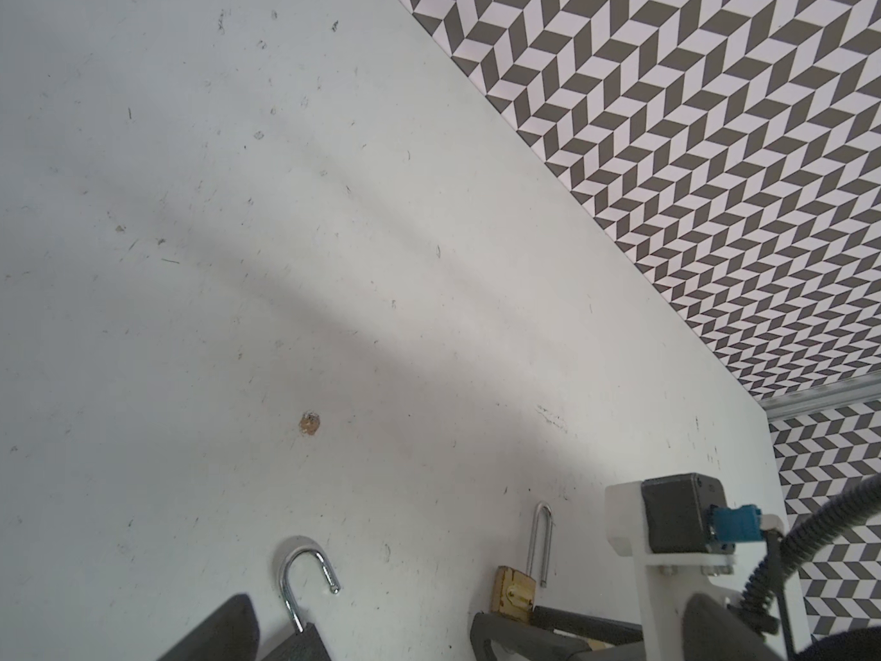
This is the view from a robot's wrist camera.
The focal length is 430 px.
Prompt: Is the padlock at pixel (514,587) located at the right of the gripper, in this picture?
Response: Yes

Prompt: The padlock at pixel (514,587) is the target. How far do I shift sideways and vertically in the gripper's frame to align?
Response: Right: 33 millimeters, down: 143 millimeters

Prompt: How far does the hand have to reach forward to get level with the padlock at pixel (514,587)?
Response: 122 millimeters

